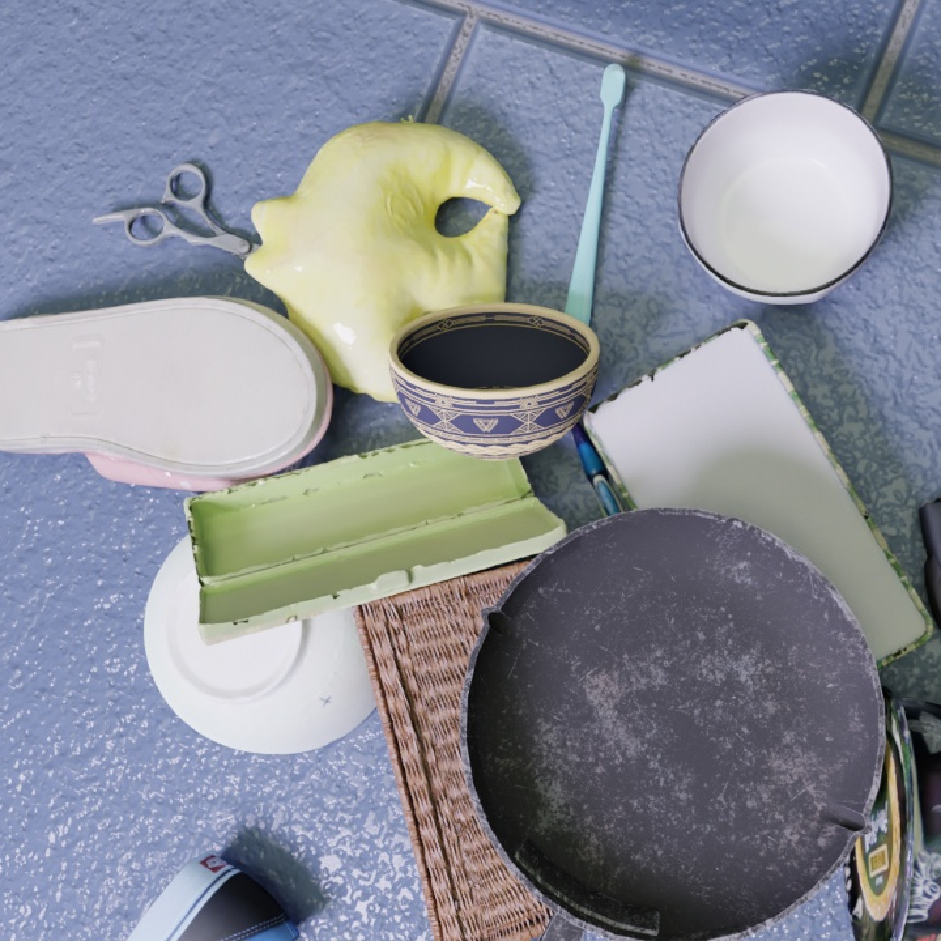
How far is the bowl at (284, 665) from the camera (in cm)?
69.2
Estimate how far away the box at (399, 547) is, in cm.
64.1
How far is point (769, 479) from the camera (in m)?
0.640
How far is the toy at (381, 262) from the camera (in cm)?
70.3
